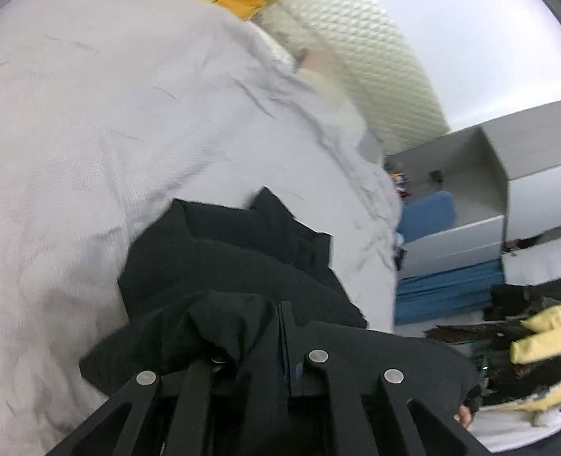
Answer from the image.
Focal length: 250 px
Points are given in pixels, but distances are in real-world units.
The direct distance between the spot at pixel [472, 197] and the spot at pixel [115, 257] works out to 1875 mm.
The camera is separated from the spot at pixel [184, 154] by 424 mm.
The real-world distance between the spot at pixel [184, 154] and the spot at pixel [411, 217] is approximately 1288 mm.
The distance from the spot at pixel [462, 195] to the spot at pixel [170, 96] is 1775 mm.
